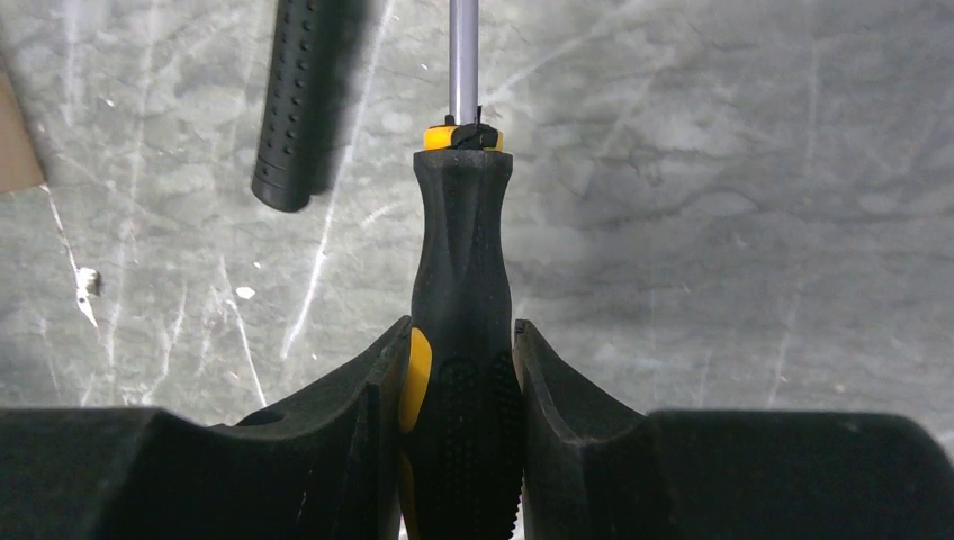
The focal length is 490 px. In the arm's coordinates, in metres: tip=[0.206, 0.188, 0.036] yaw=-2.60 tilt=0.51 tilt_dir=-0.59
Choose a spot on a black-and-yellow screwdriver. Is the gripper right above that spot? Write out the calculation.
Black-and-yellow screwdriver: pixel (461, 402)
Going straight down, the gripper lands at: (488, 290)
Gap right in the picture ~ 0.013 m, ignoring height (the point only appears left of the landing spot because of the viewpoint)
Gap up in the picture ~ 0.013 m, ignoring height (the point only appears below the landing spot because of the viewpoint)
Picture right, in the arm's axes = (cos(yaw), sin(yaw)) = (cos(-2.60), sin(-2.60)) = (-0.857, -0.516)
Picture up, in the arm's axes = (-sin(yaw), cos(yaw)) = (0.516, -0.857)
Move = gap right * picture right + gap up * picture up = 0.013 * (-0.857, -0.516) + 0.013 * (0.516, -0.857) = (-0.004, -0.018) m
Goal = tip + move = (0.206, 0.188) + (-0.004, -0.018) = (0.202, 0.170) m
Distance to move = sqrt((-0.004)**2 + (-0.018)**2) = 0.018 m
Lined up (within 0.02 m)? 0.018 < 0.02, so yes
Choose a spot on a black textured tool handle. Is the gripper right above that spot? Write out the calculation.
Black textured tool handle: pixel (320, 27)
Going straight down, the gripper lands at: (488, 290)
Gap right in the picture ~ -0.044 m
Gap up in the picture ~ 0.084 m
Picture right, in the arm's axes = (cos(yaw), sin(yaw)) = (cos(-2.60), sin(-2.60)) = (-0.857, -0.516)
Picture up, in the arm's axes = (-sin(yaw), cos(yaw)) = (0.516, -0.857)
Move = gap right * picture right + gap up * picture up = -0.044 * (-0.857, -0.516) + 0.084 * (0.516, -0.857) = (0.081, -0.049) m
Goal = tip + move = (0.206, 0.188) + (0.081, -0.049) = (0.287, 0.139) m
Distance to move = sqrt(0.081**2 + (-0.049)**2) = 0.095 m
Lined up (within 0.02 m)? 0.095 >= 0.02, so no
